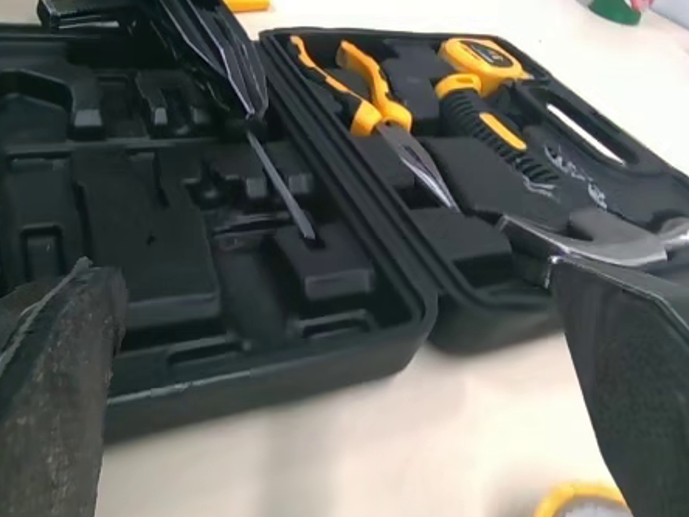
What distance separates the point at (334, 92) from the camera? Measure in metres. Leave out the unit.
0.315
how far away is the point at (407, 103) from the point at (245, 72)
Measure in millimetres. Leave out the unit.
101
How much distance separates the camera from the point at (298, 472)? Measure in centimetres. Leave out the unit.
18.4
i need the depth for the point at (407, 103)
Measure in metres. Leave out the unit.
0.335
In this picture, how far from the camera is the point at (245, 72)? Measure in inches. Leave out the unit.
10.7
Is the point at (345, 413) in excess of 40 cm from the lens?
no
